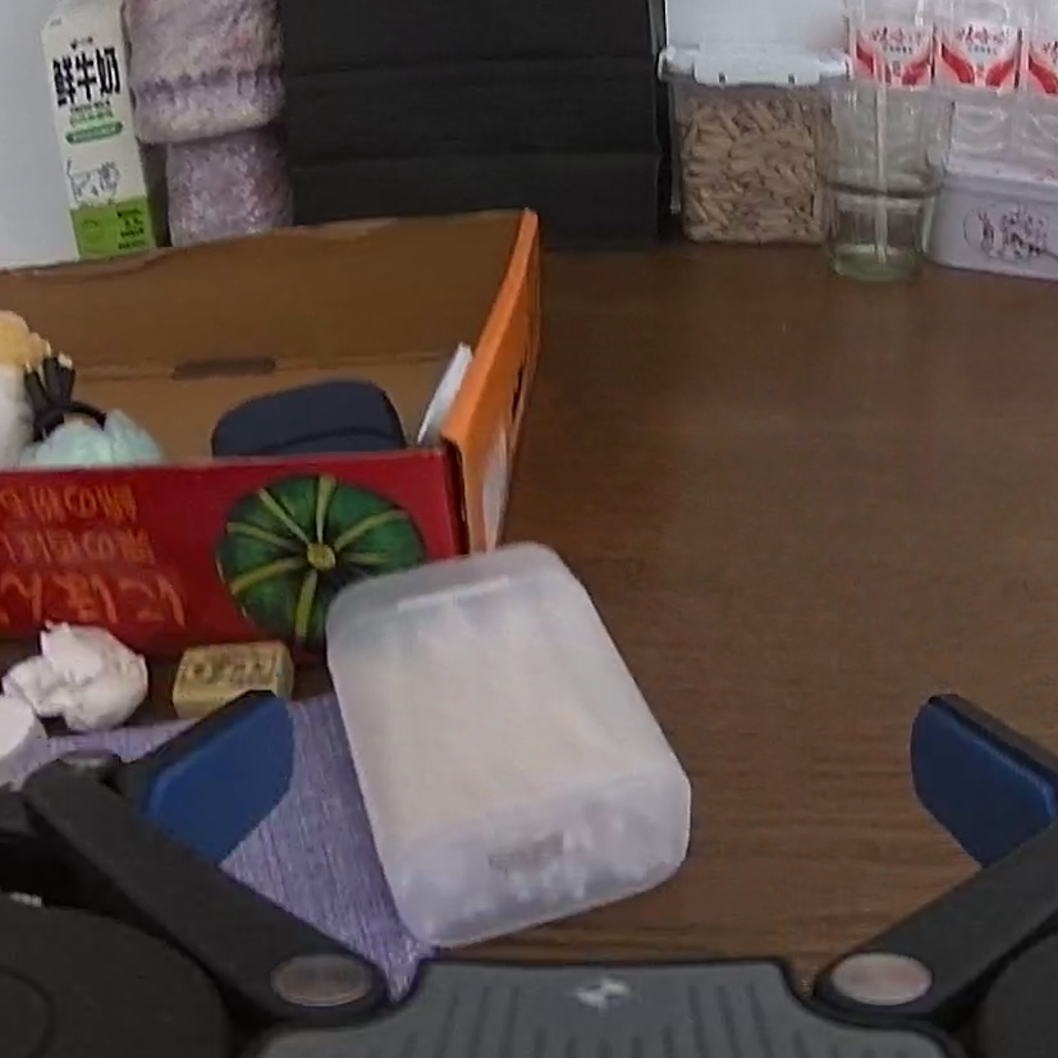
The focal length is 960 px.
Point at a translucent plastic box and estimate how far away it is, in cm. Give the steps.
Position in the image: (507, 746)
Endpoints: (357, 780), (644, 700)
Apparent span = √((644 − 357)² + (780 − 700)²) = 298 px
True span ≈ 6.2 cm
Distance from the camera = focal length × true span / apparent span = 960 × 6.2 / 298 = 20.0 cm
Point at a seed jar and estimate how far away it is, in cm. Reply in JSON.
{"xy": [751, 146], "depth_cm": 57.4}
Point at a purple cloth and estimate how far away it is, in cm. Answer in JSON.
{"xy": [315, 818], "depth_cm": 20.4}
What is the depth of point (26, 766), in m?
0.221
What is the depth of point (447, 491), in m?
0.232
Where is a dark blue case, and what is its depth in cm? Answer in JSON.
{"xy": [308, 420], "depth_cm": 34.5}
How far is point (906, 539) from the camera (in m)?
0.311
